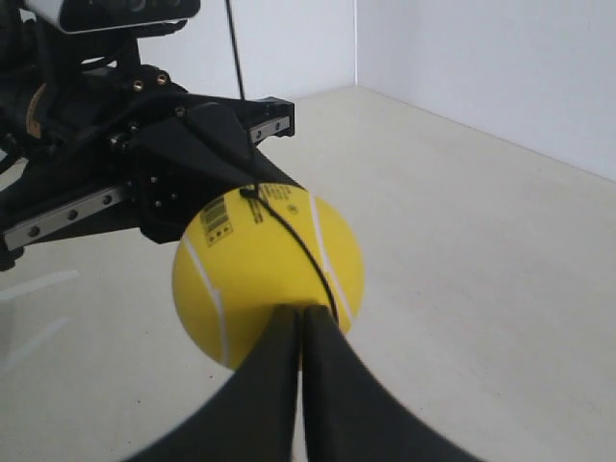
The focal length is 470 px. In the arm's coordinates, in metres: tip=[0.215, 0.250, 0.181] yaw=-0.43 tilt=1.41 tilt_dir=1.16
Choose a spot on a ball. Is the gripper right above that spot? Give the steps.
Ball: pixel (264, 278)
Spot straight below the gripper: (304, 337)
Error right in the image: about -0.009 m
Error up in the image: about 0.003 m
Image right, in the arm's axes = (cos(yaw), sin(yaw)) = (cos(-0.43), sin(-0.43)) = (0.909, -0.417)
Image up, in the arm's axes = (-sin(yaw), cos(yaw)) = (0.417, 0.909)
Move = error right * image right + error up * image up = -0.009 * (0.909, -0.417) + 0.003 * (0.417, 0.909) = (-0.007, 0.006) m
Target = tip + move = (0.215, 0.250) + (-0.007, 0.006) = (0.208, 0.256) m
Length of the move = sqrt((-0.007)^2 + 0.006^2) = 0.009 m
Lined up (within 0.02 m)? 0.009 < 0.02, so yes
